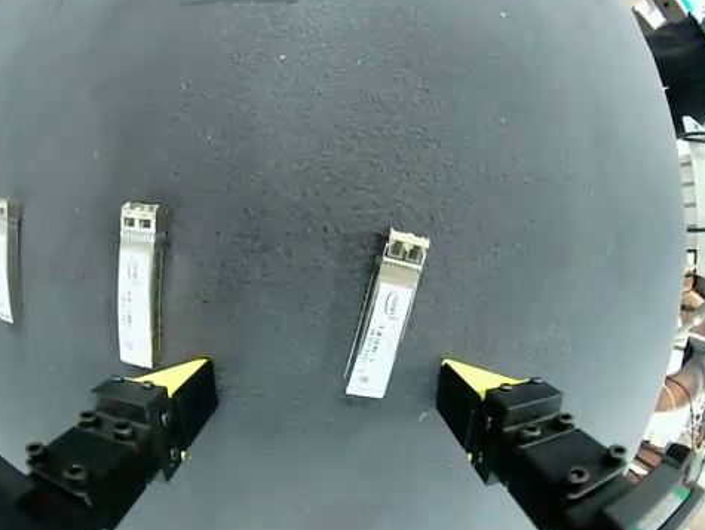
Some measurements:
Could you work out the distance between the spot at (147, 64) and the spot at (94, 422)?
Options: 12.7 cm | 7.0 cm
12.7 cm
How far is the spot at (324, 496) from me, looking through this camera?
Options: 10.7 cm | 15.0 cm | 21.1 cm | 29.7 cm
10.7 cm
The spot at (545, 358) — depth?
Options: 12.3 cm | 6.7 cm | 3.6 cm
12.3 cm
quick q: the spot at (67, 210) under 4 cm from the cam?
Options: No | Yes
No
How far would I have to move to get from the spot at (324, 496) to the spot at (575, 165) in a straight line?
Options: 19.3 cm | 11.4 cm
19.3 cm
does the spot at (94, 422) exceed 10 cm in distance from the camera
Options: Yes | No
No
